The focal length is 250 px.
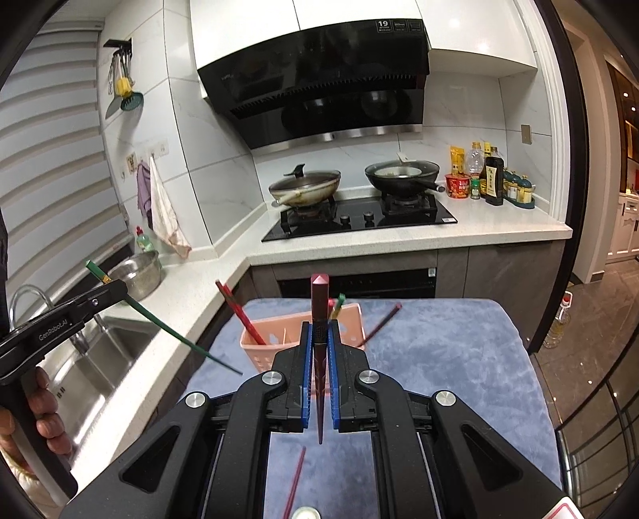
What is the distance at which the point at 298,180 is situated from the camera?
1.002 metres

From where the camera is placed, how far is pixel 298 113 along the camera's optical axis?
0.987 m

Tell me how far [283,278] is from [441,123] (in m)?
1.102

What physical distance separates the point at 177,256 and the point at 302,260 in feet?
1.849

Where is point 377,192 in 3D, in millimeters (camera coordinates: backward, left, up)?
(-1243, -299, 400)

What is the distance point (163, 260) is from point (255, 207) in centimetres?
57.1

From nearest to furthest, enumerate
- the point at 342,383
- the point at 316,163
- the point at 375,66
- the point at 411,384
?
1. the point at 342,383
2. the point at 411,384
3. the point at 375,66
4. the point at 316,163

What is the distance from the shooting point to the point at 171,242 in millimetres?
842

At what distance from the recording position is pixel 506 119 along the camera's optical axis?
0.885 m

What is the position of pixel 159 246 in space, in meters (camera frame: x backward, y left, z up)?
(-0.941, 0.726, 0.096)

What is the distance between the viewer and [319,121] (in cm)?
102.3

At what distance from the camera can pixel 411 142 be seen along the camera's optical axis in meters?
1.103

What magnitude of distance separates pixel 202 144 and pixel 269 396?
1.036 meters

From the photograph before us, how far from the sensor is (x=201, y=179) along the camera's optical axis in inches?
32.78

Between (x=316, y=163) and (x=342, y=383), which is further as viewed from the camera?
(x=316, y=163)

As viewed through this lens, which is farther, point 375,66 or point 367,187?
point 367,187

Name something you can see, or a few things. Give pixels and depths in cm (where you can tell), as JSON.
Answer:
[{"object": "loose red chopstick", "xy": [295, 482]}, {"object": "dark red chopstick", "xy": [319, 311], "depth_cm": 11.1}, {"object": "blue-grey cloth", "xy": [447, 359], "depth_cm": 39.4}, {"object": "white spoon", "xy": [305, 513]}, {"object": "pink perforated utensil basket", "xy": [276, 343]}]

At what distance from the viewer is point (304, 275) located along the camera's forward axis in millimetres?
906
